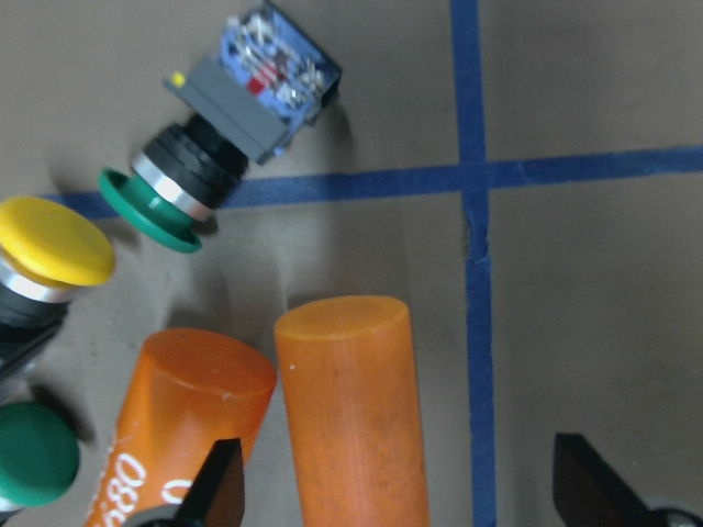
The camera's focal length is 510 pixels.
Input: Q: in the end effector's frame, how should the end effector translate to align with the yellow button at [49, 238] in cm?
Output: 10.4 centimeters to the left; 6.6 centimeters up
